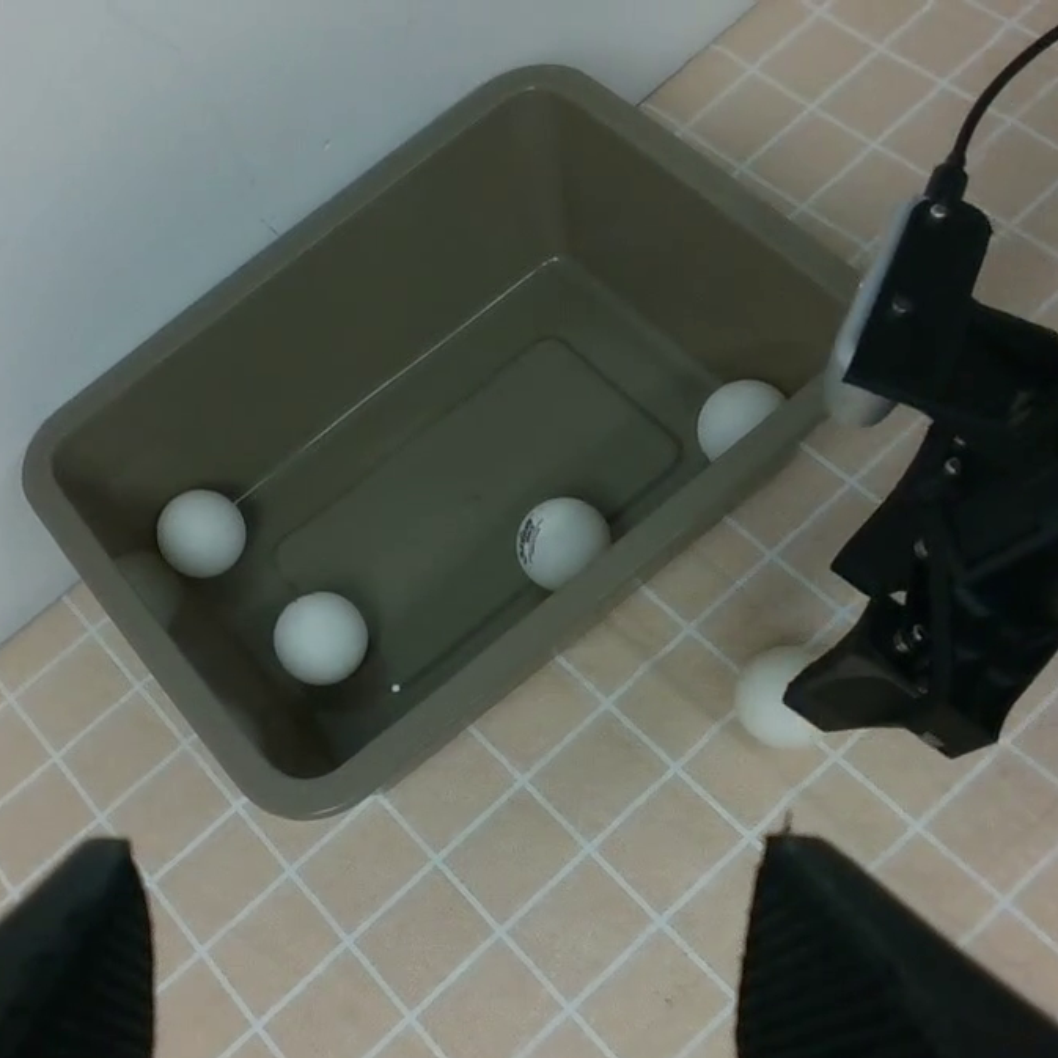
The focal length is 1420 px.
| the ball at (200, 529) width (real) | 0.038 m |
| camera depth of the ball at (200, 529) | 0.628 m |
